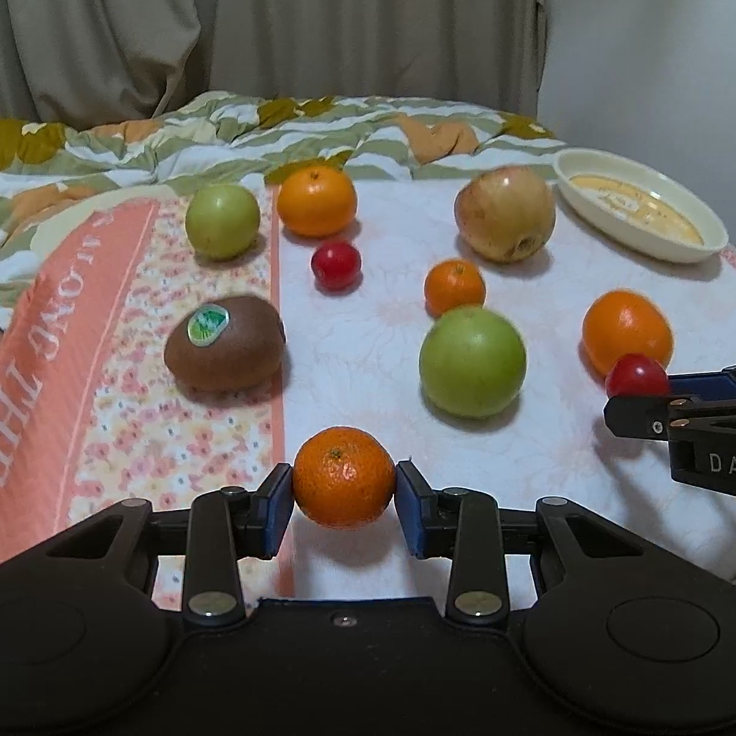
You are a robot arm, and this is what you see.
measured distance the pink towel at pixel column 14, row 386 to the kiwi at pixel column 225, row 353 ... 0.134 metres
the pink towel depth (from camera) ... 0.207 metres
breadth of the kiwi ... 0.062 metres
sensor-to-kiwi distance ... 0.207 metres
